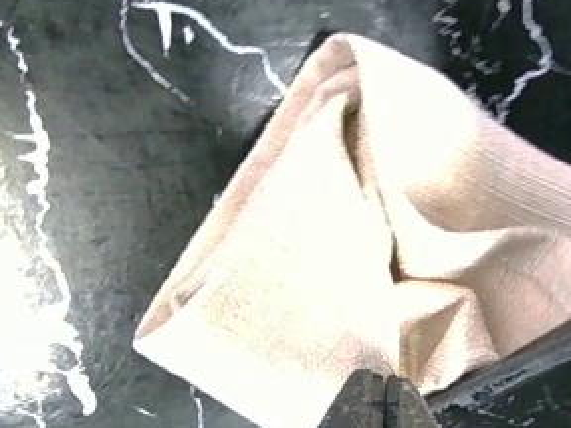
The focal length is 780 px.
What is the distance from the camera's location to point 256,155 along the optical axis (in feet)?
0.545

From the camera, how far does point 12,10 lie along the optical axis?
16.1cm

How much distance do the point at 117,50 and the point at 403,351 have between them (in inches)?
3.25

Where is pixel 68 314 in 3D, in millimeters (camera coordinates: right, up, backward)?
(-46, -22, -172)

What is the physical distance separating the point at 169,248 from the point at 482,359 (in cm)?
7.1

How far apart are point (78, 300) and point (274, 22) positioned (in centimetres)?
7.2

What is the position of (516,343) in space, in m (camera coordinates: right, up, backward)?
(0.046, -0.026, -0.150)

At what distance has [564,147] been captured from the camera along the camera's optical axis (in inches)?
7.02

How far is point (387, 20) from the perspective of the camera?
0.169 meters

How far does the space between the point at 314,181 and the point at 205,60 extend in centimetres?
3.6

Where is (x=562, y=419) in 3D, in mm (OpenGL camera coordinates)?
(46, -34, -123)

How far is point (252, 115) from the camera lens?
0.555 ft

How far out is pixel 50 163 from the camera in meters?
0.166

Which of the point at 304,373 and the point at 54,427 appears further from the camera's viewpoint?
the point at 54,427

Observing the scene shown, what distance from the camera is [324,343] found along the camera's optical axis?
14.9 cm

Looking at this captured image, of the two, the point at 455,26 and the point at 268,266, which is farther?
the point at 455,26

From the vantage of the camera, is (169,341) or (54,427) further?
(54,427)

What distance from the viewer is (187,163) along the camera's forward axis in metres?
0.169

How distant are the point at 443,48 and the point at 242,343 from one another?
0.255ft

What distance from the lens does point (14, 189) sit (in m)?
0.167
